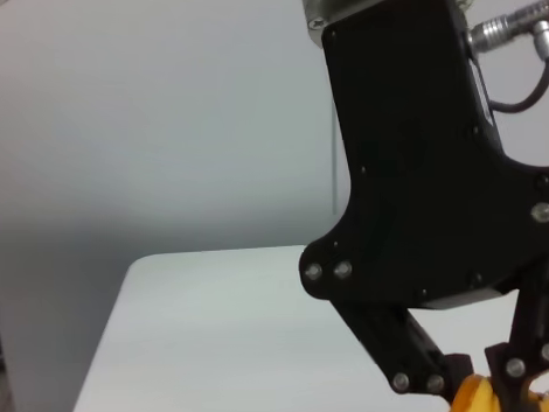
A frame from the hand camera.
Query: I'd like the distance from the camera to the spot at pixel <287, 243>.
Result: 79.0 cm
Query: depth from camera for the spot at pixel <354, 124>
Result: 19.5 cm
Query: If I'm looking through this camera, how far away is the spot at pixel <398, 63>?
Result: 18.9 cm
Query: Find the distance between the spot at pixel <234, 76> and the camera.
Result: 72.2 cm
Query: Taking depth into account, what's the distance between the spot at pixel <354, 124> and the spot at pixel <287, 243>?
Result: 59.9 cm
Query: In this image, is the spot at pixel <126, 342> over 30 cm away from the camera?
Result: yes
